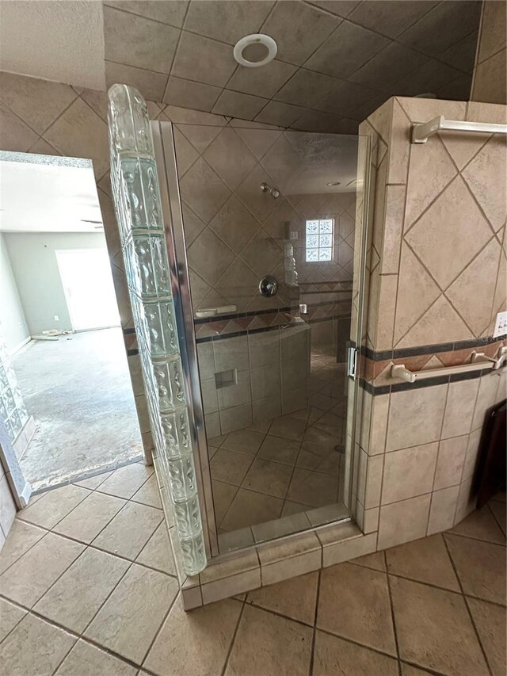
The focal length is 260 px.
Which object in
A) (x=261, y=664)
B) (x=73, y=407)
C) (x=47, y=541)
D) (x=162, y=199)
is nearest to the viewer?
(x=162, y=199)

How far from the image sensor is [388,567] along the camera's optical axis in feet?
3.43

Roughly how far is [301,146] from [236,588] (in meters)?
1.87

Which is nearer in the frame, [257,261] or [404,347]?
[404,347]

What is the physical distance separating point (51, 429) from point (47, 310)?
15.1 feet

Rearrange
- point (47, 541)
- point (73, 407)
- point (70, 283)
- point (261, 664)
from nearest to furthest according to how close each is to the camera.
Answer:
1. point (261, 664)
2. point (47, 541)
3. point (73, 407)
4. point (70, 283)

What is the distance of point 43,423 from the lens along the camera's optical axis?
7.24 feet

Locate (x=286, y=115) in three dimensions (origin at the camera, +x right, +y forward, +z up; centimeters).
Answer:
(18, 146, 123)

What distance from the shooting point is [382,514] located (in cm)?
107

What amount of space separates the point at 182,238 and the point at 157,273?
0.47ft

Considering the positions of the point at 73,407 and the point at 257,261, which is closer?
the point at 257,261

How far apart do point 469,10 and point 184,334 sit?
4.69 feet

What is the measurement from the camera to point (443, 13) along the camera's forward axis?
887 mm

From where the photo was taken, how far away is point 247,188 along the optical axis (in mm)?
1448

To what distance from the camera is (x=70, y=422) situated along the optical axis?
7.29ft

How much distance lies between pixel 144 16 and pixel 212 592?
1939 millimetres

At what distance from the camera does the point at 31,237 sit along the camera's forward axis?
17.4 feet

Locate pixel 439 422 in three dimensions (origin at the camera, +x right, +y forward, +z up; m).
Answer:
(0.71, 1.01, -0.32)

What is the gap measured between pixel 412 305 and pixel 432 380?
30cm

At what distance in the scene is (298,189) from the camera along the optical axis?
145cm

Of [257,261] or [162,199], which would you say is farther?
[257,261]

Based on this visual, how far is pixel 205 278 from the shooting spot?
138 cm

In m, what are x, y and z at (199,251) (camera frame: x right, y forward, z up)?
(-0.26, 1.25, 0.41)
